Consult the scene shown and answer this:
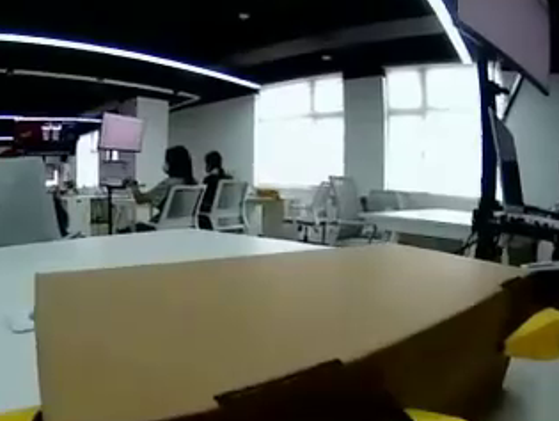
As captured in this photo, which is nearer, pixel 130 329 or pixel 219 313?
pixel 130 329

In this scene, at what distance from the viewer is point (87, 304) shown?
0.140 metres

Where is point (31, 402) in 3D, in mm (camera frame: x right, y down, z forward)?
(-162, 126, 183)

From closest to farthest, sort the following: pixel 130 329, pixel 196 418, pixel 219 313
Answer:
pixel 196 418 → pixel 130 329 → pixel 219 313

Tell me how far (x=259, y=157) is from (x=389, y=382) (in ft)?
19.299

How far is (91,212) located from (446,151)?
4.815 metres

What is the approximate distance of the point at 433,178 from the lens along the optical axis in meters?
4.554

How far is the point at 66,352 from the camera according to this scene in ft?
0.314

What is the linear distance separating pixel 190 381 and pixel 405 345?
78 mm

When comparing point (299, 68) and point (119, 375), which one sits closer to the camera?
point (119, 375)

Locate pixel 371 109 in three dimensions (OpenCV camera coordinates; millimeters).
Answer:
(1299, -1401, 4946)

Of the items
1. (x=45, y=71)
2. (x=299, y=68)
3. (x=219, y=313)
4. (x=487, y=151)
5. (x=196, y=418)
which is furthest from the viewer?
(x=299, y=68)

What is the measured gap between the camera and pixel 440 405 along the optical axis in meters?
0.152

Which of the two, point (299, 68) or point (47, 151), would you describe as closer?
point (47, 151)

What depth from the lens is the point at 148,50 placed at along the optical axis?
4.142 m

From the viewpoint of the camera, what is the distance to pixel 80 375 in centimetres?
8.4

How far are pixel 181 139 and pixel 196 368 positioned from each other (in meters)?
6.768

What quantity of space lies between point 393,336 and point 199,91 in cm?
620.4

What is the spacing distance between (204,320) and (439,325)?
3.73 inches

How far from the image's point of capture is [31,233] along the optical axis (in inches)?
33.32

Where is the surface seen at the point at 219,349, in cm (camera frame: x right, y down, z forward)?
(-1.8, 4.3, 10.9)

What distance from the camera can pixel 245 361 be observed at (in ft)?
0.335

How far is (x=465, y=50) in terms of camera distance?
12.160ft
